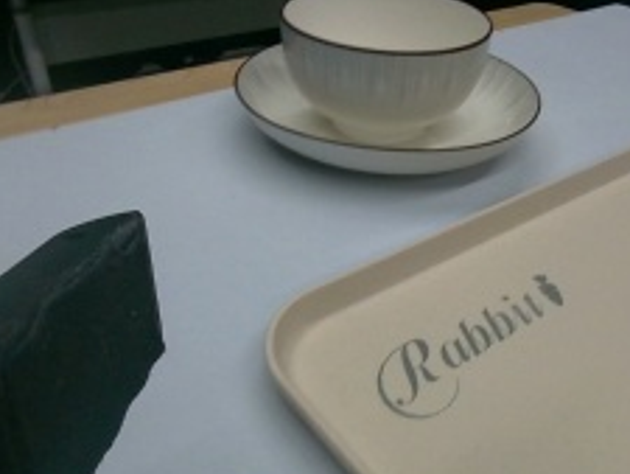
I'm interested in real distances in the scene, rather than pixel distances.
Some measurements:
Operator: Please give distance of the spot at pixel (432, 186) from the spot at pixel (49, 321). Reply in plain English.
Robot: 27.8 cm or so.
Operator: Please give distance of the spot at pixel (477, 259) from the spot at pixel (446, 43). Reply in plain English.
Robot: 15.5 cm or so.
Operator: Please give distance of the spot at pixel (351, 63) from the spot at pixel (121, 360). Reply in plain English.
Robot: 23.7 cm or so.
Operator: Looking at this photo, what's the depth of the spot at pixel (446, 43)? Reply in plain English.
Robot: 36.1 cm, roughly.
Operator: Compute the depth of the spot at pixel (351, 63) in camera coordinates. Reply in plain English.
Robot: The camera is 29.5 cm from the spot at pixel (351, 63).
